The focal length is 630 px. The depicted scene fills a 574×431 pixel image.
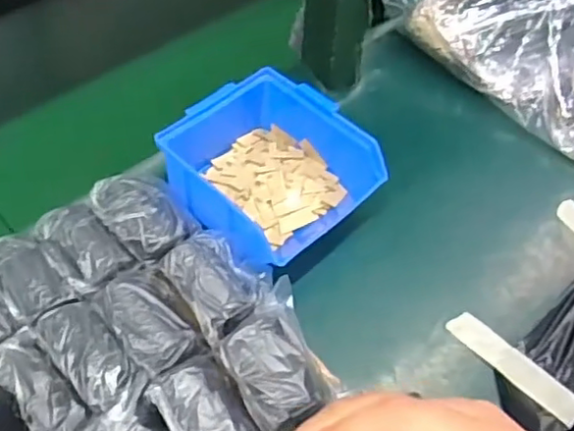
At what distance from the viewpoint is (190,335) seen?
1.293 ft

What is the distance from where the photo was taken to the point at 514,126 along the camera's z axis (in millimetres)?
589

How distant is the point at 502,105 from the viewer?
1.972ft

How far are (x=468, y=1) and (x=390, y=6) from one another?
0.245 ft

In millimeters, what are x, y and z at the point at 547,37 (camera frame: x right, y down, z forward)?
(233, -160, 582)

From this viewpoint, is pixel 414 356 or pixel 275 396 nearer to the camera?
pixel 275 396

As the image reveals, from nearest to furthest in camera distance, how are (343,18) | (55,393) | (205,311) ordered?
1. (55,393)
2. (205,311)
3. (343,18)

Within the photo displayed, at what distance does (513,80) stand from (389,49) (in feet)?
0.415

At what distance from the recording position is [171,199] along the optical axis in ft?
1.485

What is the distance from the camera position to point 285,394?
369mm

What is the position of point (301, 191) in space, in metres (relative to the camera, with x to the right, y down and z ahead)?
(0.011, -0.019, 0.505)

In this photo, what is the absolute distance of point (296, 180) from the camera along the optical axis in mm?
510

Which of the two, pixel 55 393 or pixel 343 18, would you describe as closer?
pixel 55 393

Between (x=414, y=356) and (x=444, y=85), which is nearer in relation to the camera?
(x=414, y=356)

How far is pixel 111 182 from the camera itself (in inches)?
17.73

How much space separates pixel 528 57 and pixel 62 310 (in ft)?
1.494

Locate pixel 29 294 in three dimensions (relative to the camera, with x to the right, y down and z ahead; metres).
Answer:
(-0.166, 0.051, 0.398)

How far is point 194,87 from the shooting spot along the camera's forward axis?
598mm

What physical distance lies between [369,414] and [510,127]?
0.468m

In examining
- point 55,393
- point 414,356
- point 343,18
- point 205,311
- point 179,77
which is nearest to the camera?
point 55,393

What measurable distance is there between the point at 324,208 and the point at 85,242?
0.186m

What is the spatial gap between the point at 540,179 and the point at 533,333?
0.158m

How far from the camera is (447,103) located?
61.7 centimetres
